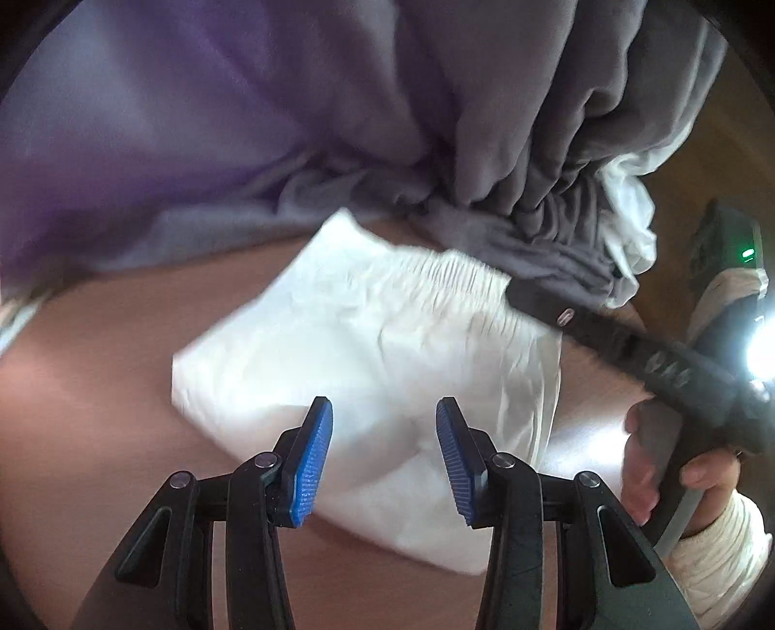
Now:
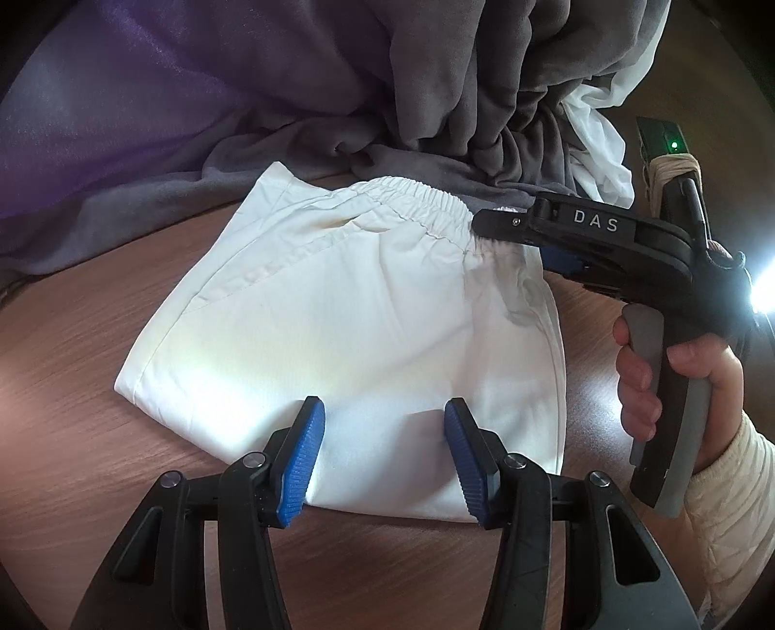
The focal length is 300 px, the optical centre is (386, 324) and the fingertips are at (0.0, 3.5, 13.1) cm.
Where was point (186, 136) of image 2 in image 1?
[260, 166]
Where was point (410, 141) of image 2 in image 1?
[463, 201]
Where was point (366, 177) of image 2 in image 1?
[420, 228]
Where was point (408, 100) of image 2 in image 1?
[467, 169]
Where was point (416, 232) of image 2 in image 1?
[455, 299]
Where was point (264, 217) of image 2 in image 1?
[323, 266]
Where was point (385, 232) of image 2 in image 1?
[428, 296]
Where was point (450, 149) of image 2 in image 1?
[497, 208]
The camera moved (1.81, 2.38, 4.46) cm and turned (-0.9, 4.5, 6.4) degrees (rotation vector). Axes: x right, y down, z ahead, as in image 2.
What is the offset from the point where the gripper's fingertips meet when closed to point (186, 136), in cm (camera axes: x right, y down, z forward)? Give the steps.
In image 1: (260, 166)
Lens distortion: too large to triangulate
Depth by eye ≈ 16.8 cm
Right of the camera ≈ -16.5 cm
Down from the camera ≈ -15.5 cm
From the fingertips = (right, down, depth) - fingertips = (-16.5, -15.5, 16.8) - (0.0, 3.5, 13.1) = (-16.5, -19.0, 3.7) cm
Is that point where the fingertips would close? no
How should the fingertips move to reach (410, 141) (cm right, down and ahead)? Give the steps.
In image 1: (463, 201)
Lens distortion: too large to triangulate
Depth by eye ≈ 20.9 cm
Right of the camera ≈ 1.9 cm
Down from the camera ≈ -14.7 cm
From the fingertips = (right, down, depth) - fingertips = (1.9, -14.7, 20.9) - (0.0, 3.5, 13.1) = (1.9, -18.2, 7.8) cm
Is that point where the fingertips would close? no
